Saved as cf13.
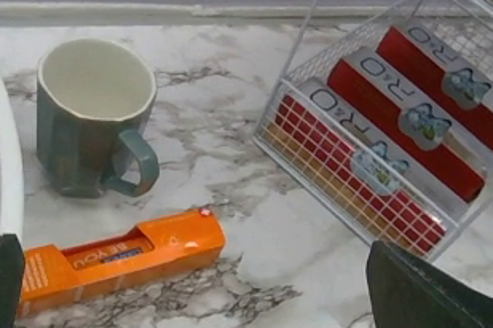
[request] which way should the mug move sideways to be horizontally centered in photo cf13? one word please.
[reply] right
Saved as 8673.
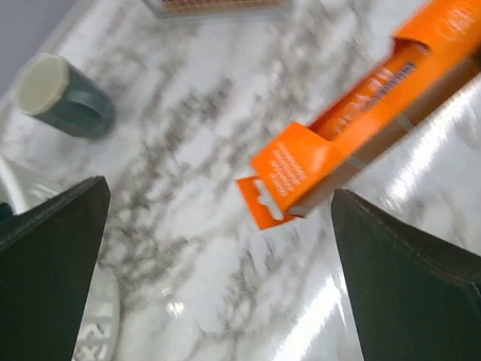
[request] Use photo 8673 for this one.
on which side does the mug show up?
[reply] left
